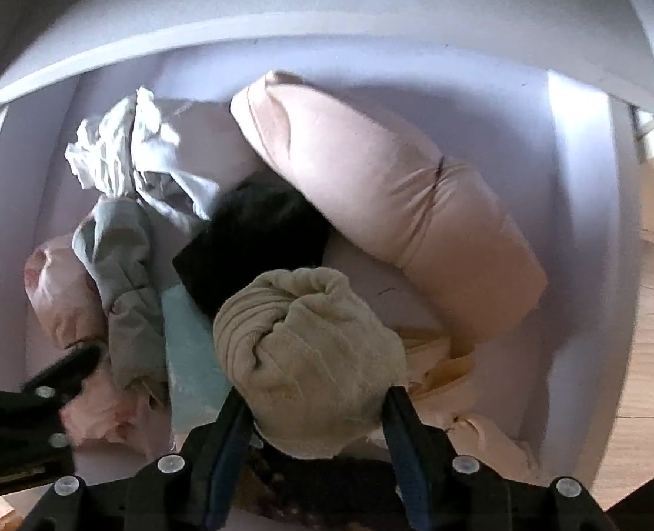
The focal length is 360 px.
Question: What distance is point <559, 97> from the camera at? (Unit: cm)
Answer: About 19.9 cm.

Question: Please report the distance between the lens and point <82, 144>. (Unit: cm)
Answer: Roughly 21.9 cm from the viewpoint.

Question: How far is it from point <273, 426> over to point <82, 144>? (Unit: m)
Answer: I'd say 0.249 m.

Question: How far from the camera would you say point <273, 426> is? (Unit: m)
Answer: 0.106 m, roughly.

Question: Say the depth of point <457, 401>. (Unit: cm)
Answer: It's about 17.1 cm away.

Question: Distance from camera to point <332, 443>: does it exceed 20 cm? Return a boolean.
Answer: False

